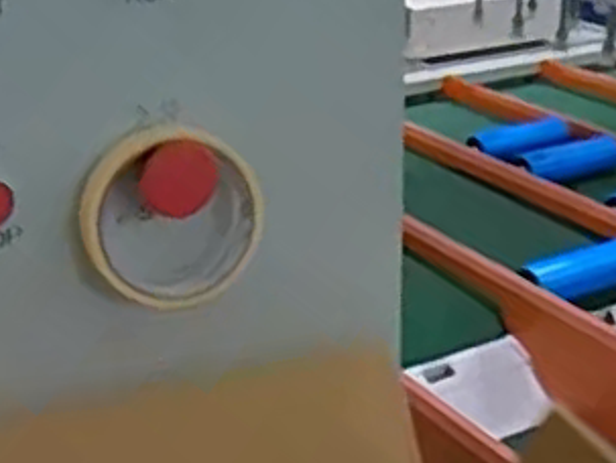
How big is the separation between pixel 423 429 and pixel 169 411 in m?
0.155

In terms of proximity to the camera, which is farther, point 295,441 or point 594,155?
point 594,155

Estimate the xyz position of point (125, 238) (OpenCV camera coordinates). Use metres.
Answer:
(-0.092, 0.004, 0.576)

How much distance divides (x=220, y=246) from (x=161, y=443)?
0.559 feet

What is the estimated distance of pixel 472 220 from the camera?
129.9 cm

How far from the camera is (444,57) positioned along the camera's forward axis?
1718 millimetres

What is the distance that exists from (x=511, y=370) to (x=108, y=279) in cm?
47.5

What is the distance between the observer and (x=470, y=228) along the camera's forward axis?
1.299 m

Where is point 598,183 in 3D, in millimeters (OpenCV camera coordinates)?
(327, -54, 1275)

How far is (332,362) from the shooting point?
693 mm

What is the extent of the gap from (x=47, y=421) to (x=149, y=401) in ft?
0.199

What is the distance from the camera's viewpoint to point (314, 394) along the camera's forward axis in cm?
69.6

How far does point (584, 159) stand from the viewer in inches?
50.41

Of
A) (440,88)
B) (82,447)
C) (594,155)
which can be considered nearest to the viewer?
(82,447)

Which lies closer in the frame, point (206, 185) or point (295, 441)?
point (206, 185)

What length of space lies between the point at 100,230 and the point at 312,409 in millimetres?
199

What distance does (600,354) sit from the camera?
909 millimetres

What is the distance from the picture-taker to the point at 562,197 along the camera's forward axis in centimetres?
125.3

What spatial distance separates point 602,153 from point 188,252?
822mm

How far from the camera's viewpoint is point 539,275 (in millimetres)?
998

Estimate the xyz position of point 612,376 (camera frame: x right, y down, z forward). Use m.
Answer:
(0.240, 0.114, 0.895)

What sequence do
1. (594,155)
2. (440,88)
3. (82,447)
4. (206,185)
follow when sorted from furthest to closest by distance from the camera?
(440,88) → (594,155) → (82,447) → (206,185)
